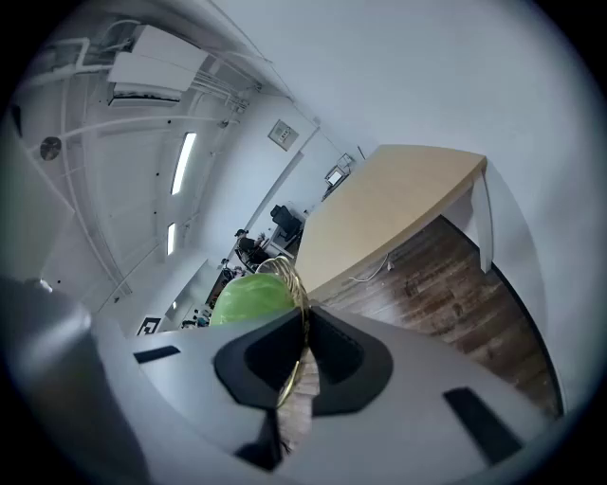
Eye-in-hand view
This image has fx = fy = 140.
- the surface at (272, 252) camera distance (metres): 4.87
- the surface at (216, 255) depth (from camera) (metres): 5.15
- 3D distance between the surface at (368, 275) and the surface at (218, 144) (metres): 3.90
